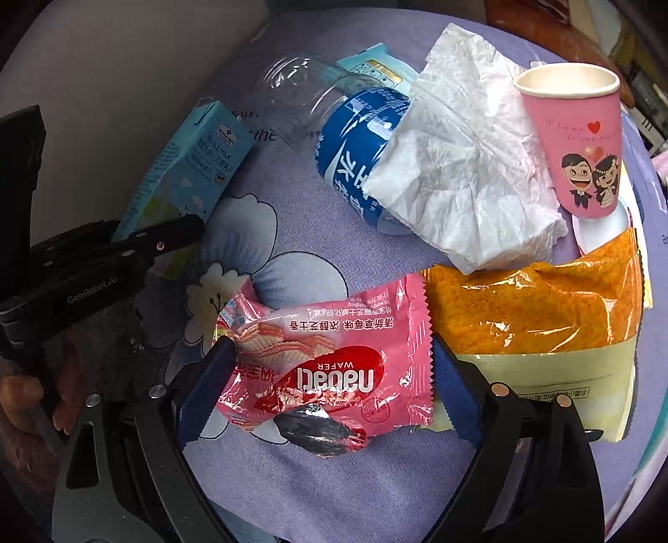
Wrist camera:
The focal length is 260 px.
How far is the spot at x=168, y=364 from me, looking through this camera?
Approximately 5.9 in.
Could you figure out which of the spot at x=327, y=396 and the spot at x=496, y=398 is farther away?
The spot at x=327, y=396.
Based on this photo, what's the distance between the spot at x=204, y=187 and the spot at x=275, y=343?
Approximately 4.5 in.
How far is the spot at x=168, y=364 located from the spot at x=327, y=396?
Approximately 4.9 in.
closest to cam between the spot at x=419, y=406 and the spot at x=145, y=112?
The spot at x=419, y=406.
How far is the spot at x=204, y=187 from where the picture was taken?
Approximately 6.0 in.
